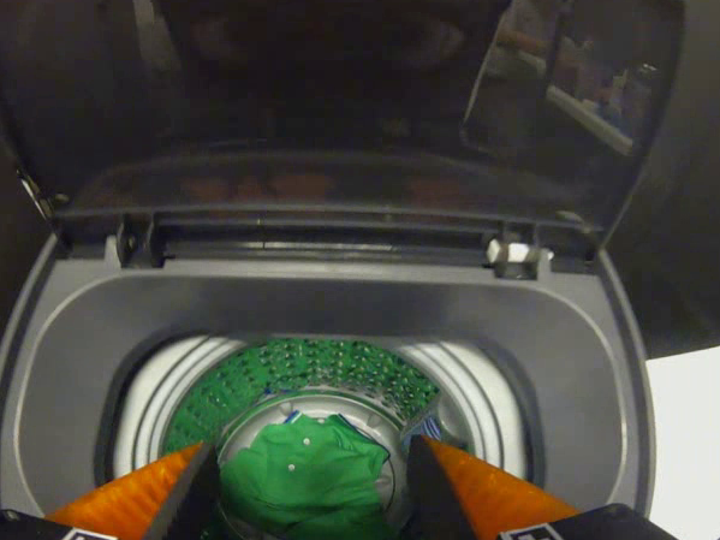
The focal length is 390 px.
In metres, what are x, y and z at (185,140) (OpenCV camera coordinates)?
(-0.101, -0.091, 0.207)

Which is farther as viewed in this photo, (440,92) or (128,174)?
(128,174)

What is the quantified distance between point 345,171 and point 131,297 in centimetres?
14.8

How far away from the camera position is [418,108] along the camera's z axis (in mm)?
204

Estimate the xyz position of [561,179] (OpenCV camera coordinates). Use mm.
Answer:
(136, -71, 234)

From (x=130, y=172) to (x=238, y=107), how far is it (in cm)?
8.8

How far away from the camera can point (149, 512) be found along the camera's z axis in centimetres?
8.2

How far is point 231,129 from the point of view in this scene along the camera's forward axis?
20.6cm

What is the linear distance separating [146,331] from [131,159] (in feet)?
0.411

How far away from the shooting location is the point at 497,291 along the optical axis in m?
0.204

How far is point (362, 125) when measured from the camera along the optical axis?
211mm

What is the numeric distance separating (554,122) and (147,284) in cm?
25.8

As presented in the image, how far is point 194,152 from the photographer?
0.214 metres

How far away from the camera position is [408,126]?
21.2 centimetres

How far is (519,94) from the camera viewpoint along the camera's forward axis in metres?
0.195
